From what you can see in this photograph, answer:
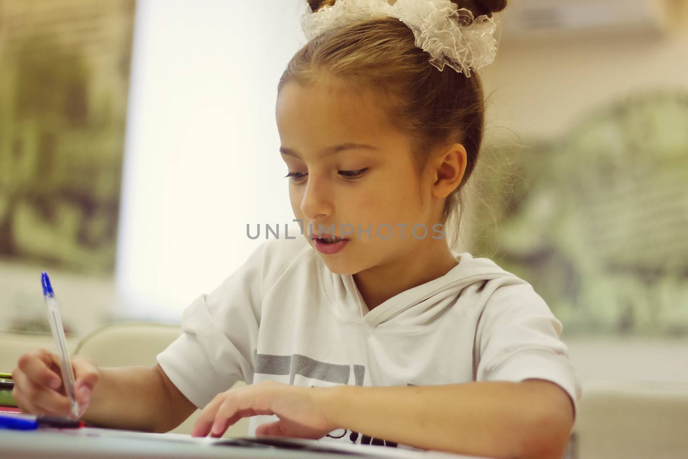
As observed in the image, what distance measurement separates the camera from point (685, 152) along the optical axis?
288 centimetres

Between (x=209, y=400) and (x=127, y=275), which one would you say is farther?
(x=127, y=275)

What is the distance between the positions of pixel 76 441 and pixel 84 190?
2.55 meters

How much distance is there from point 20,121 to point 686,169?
282 centimetres

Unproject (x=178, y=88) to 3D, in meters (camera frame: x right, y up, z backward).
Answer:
(-0.69, 0.58, -2.77)

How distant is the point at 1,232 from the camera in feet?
8.78

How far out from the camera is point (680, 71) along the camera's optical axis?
9.62ft

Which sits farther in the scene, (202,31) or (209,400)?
(202,31)

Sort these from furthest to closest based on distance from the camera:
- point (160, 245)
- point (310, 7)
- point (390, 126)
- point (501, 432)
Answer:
point (160, 245) > point (310, 7) > point (390, 126) > point (501, 432)

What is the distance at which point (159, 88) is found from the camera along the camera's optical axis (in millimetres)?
2775

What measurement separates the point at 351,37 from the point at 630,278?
2347 mm

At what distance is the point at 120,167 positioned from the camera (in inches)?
110

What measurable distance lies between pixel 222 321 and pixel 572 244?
2.35 m

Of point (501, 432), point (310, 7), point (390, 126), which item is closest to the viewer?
point (501, 432)

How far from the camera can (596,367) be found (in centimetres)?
289

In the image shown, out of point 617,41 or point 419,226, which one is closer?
point 419,226

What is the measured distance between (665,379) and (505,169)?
1897mm

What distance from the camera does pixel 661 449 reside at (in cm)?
110

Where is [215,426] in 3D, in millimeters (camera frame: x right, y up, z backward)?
(-130, -199, -673)

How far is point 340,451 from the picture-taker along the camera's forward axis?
486 millimetres

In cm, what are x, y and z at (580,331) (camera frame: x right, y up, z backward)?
(104, -45, -294)

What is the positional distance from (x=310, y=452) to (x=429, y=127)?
0.59 m

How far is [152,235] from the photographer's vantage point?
2746 mm
